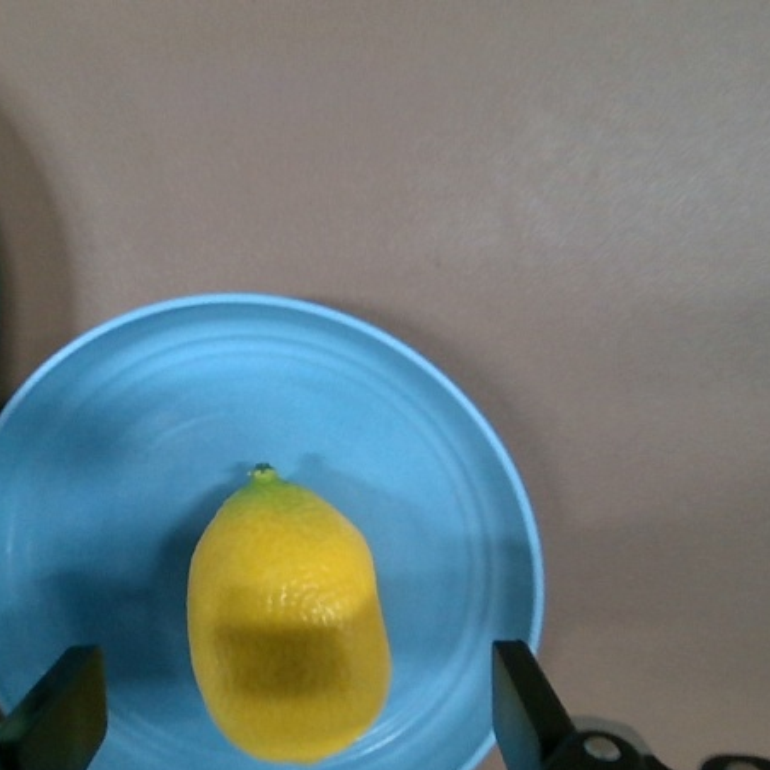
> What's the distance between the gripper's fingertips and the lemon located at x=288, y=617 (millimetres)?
About 14 millimetres.
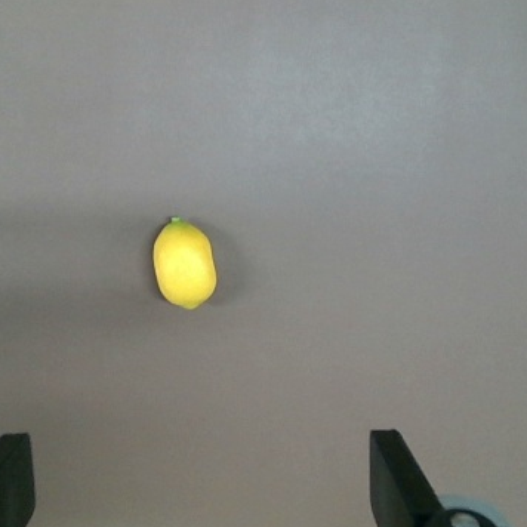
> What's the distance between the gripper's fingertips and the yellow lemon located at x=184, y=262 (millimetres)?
About 386 millimetres.
